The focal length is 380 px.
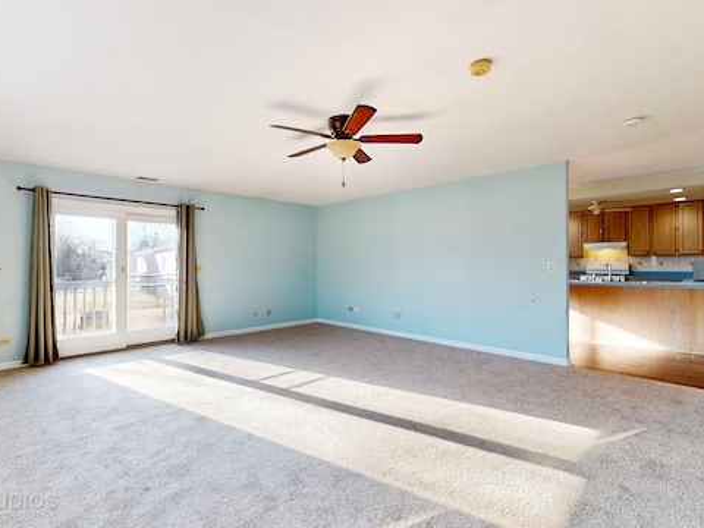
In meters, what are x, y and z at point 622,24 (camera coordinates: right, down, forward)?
(1.40, -1.25, 2.12)

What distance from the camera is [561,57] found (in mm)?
2422

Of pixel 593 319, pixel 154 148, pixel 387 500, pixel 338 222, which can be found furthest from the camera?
pixel 338 222

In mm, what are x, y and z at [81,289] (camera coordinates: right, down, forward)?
(-3703, 348, 4849)

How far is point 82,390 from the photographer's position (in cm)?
348

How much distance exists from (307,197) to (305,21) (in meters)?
4.89

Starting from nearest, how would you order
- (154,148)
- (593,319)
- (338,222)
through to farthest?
(154,148) → (593,319) → (338,222)

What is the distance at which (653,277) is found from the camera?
25.3 ft

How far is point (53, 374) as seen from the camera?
13.0 ft

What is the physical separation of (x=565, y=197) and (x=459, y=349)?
238 cm

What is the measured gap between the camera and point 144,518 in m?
1.78

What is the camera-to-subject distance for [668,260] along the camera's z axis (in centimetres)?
755

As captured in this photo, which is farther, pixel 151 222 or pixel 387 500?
pixel 151 222

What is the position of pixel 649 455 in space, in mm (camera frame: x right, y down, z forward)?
(1876, 1222, 2615)

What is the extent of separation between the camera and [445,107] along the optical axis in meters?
3.07

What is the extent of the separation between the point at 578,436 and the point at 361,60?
9.73 ft

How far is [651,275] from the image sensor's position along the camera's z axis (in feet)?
25.4

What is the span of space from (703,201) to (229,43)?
8018mm

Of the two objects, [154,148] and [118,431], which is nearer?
[118,431]

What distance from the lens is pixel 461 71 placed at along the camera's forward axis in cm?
252

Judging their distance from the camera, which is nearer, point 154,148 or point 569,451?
point 569,451

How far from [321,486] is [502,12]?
8.71 feet

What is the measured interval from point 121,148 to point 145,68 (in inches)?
75.4
